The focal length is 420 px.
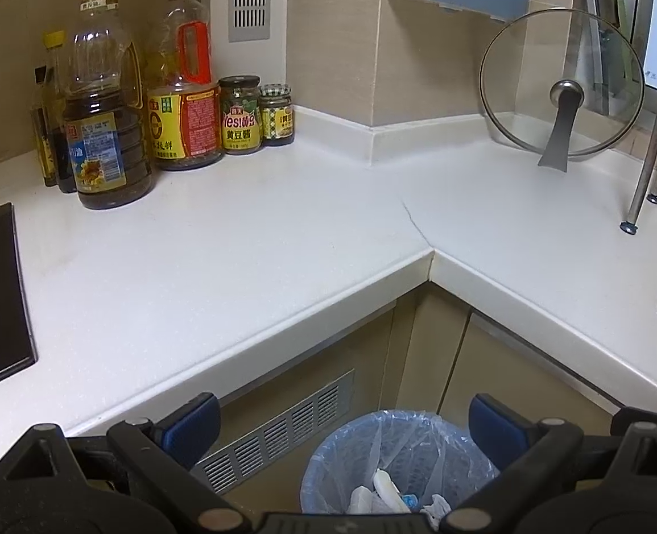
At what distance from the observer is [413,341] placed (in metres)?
0.533

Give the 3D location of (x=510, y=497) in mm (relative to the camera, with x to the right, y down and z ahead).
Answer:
(32, 40, 62)

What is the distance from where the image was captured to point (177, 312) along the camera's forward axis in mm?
336

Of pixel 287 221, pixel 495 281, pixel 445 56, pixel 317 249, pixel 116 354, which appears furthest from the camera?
pixel 445 56

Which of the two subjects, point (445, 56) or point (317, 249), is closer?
point (317, 249)

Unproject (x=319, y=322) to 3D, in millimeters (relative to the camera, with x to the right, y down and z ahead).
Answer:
(-7, 46, 350)

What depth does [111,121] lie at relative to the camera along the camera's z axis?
44.4 centimetres

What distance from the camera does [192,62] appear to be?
527 millimetres

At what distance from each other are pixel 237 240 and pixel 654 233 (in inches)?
23.85

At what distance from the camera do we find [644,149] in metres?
0.659

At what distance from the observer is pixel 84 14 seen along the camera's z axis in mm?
389

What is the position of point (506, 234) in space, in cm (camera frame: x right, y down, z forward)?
(20.6, -4.1, 46.5)

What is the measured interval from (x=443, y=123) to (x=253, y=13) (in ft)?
1.227

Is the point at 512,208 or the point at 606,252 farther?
the point at 512,208

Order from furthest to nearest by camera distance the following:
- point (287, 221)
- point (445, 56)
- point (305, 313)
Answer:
point (445, 56) > point (287, 221) > point (305, 313)

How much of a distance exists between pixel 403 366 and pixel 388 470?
158 mm

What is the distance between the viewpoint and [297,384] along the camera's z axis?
407mm

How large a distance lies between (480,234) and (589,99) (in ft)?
1.854

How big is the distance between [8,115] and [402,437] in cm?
79.9

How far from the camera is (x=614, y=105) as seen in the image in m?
0.695

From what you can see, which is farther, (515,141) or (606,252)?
(515,141)

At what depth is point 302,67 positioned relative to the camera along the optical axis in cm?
66.7

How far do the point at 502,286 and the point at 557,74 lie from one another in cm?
65.4
